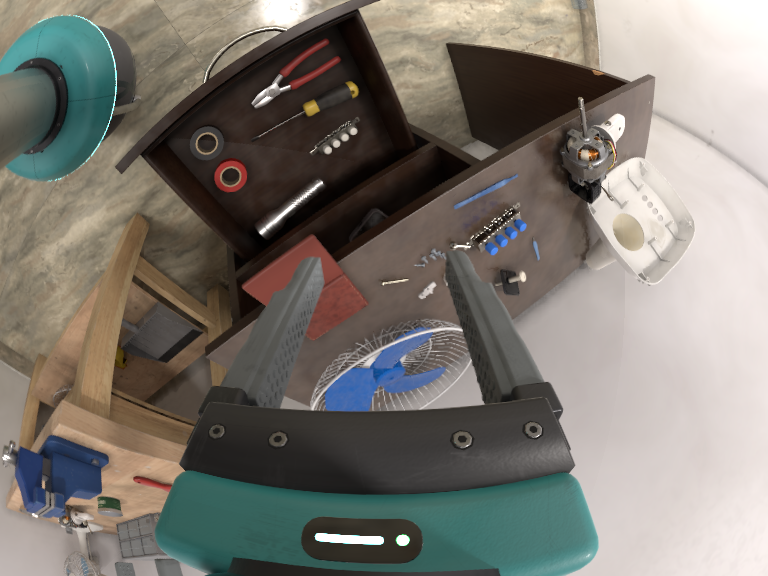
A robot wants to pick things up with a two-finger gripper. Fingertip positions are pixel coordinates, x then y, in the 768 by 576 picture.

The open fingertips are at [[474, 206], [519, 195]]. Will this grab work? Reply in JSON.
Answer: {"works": false, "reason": "misses"}

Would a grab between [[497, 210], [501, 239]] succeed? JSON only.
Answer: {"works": true}

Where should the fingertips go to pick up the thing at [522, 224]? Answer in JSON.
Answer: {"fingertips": [[476, 229], [480, 255]]}

